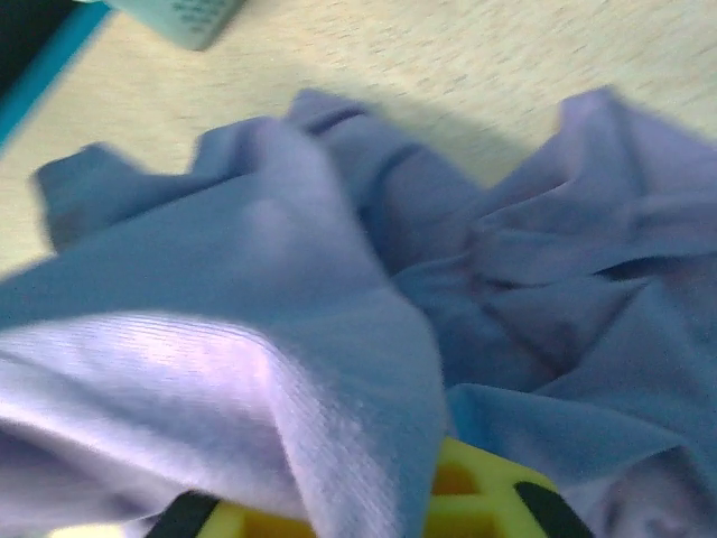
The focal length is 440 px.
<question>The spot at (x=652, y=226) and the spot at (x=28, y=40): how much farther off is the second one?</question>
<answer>Roughly 0.312 m farther from the camera.</answer>
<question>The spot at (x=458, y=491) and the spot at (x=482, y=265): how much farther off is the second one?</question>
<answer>Roughly 0.155 m farther from the camera.</answer>
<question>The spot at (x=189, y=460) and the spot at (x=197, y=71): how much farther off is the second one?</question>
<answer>Roughly 0.345 m farther from the camera.</answer>
